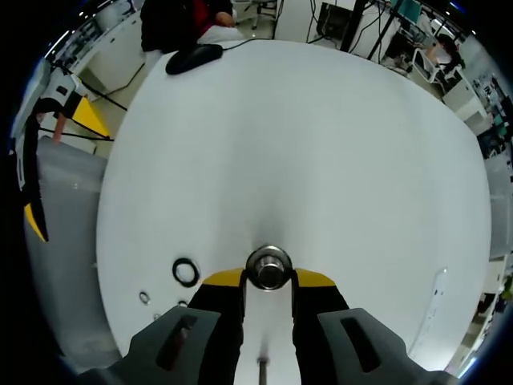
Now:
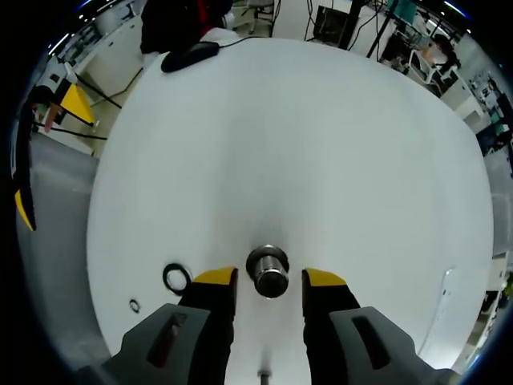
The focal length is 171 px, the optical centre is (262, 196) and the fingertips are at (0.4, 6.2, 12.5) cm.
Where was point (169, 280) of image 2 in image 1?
[178, 273]
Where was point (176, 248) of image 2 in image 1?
[184, 244]
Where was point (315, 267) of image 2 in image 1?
[305, 267]
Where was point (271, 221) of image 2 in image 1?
[270, 222]
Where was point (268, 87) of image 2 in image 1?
[270, 92]
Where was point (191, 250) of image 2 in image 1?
[197, 246]
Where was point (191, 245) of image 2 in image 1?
[198, 241]
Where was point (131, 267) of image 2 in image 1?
[141, 262]
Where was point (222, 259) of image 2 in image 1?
[227, 255]
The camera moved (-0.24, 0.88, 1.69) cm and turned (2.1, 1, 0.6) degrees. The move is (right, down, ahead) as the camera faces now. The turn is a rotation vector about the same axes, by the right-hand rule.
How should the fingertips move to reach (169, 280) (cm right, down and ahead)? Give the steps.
In image 1: (178, 273)
Lens distortion: too large to triangulate
Depth by eye: about 13.9 cm
Right of the camera: about -9.5 cm
Down from the camera: about 8.6 cm
From the fingertips = (right, down, depth) - fingertips = (-9.5, 8.6, 13.9) - (0.4, 6.2, 12.5) = (-9.9, 2.4, 1.4) cm
If I closed now, would that point be between the fingertips? no
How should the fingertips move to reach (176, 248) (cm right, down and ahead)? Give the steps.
In image 1: (184, 244)
Lens distortion: too large to triangulate
Depth by eye: about 14.7 cm
Right of the camera: about -8.4 cm
Down from the camera: about 5.1 cm
From the fingertips = (right, down, depth) - fingertips = (-8.4, 5.1, 14.7) - (0.4, 6.2, 12.5) = (-8.8, -1.1, 2.2) cm
If I closed now, would that point be between the fingertips? no
